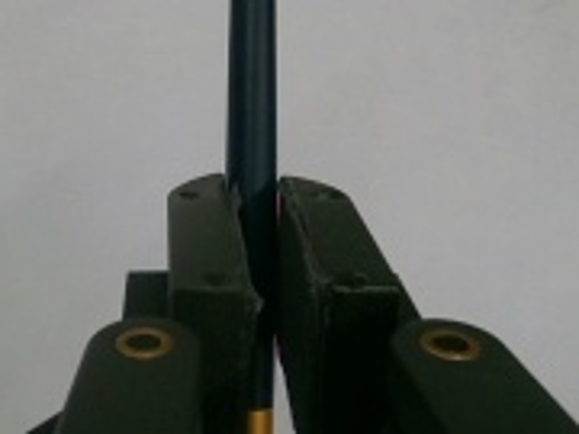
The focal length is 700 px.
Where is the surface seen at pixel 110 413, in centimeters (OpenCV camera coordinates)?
(-1.6, 1.7, 6.0)

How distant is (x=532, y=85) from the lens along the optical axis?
243 mm

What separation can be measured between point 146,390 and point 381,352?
2.7cm

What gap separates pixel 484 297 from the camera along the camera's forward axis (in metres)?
0.200

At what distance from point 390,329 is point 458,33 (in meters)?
0.189

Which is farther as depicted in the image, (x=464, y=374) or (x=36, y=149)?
(x=36, y=149)

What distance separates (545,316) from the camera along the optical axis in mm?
203

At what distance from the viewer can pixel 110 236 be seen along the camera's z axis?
0.583 ft

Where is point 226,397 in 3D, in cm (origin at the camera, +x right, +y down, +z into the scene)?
(-0.7, 2.0, 7.5)

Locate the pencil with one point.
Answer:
(249, 40)

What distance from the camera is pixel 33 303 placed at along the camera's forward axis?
6.44 inches

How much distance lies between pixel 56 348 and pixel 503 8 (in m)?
0.191

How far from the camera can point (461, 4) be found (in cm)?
25.2

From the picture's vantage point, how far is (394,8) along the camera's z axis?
243mm

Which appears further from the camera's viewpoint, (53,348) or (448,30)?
(448,30)

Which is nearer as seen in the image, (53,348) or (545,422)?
(545,422)

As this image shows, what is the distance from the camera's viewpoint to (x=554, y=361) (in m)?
0.197

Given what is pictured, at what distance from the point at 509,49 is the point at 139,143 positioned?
132 millimetres
